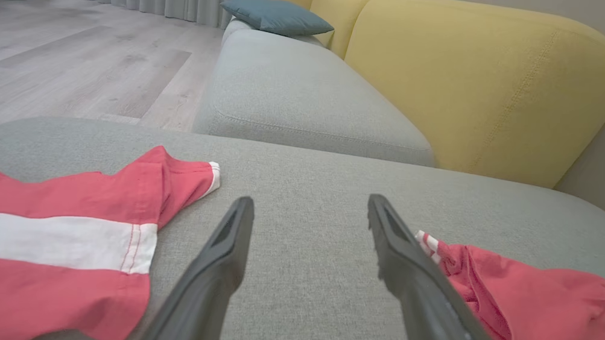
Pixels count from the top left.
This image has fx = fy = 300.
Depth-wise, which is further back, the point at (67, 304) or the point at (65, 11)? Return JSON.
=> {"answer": "point at (65, 11)"}
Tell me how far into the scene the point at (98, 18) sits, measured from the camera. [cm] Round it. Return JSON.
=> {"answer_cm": 244}
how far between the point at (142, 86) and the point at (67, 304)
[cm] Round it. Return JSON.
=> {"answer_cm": 153}
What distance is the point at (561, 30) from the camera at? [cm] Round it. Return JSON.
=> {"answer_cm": 55}
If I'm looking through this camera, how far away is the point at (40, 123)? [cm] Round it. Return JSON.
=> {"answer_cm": 36}
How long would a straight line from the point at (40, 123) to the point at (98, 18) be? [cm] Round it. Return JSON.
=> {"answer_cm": 276}
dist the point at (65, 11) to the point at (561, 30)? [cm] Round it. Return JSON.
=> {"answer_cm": 320}
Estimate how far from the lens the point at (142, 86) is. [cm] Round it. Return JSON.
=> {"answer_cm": 144}
